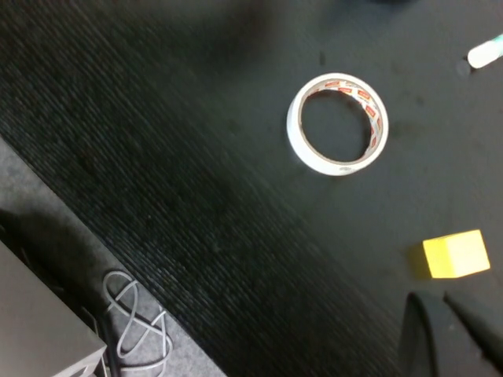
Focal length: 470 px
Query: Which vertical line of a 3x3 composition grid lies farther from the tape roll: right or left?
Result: left
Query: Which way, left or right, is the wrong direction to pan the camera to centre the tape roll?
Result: left
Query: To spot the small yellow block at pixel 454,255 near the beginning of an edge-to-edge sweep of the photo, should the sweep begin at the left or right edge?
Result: right
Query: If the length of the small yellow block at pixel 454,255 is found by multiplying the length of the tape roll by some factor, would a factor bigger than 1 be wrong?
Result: yes
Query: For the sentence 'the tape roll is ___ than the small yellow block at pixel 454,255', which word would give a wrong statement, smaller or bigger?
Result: smaller
